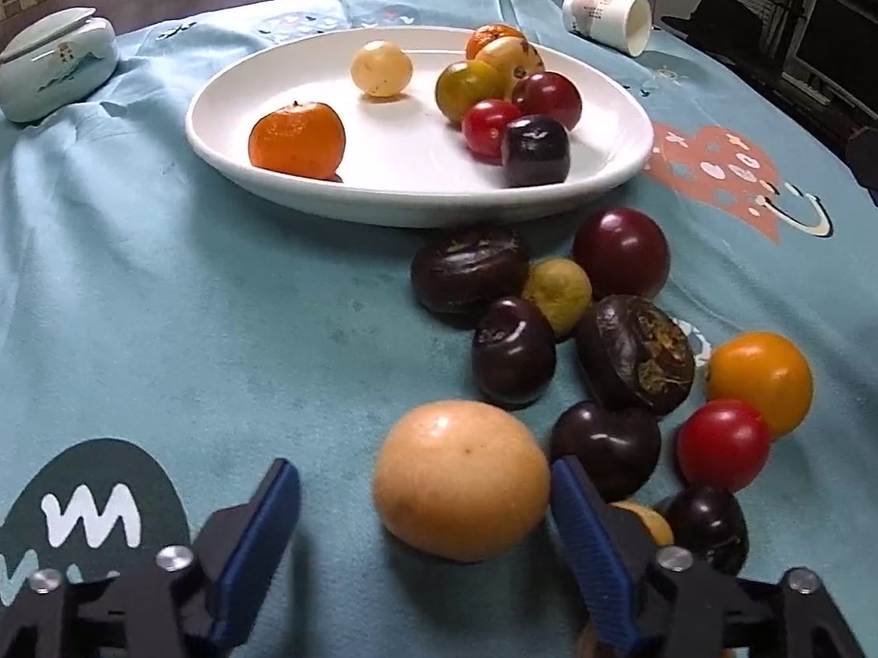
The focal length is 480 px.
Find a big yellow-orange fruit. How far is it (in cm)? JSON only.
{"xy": [463, 478], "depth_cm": 9.8}
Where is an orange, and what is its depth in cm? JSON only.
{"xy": [300, 140], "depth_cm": 18.1}
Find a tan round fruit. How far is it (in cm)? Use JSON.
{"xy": [382, 70], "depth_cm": 25.3}
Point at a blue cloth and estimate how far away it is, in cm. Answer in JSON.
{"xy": [111, 289], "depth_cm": 17.0}
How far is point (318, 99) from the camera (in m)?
0.271
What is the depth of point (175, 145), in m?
0.241
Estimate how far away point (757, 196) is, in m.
0.240
